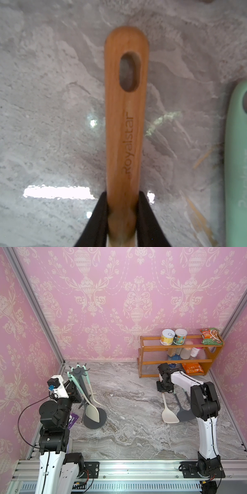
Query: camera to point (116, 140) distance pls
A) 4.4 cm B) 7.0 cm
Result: B)
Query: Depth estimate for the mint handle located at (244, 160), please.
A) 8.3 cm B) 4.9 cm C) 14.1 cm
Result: A)
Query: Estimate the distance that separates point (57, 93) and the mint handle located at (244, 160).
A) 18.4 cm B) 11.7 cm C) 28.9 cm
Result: B)
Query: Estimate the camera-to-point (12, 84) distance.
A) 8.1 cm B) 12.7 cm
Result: A)
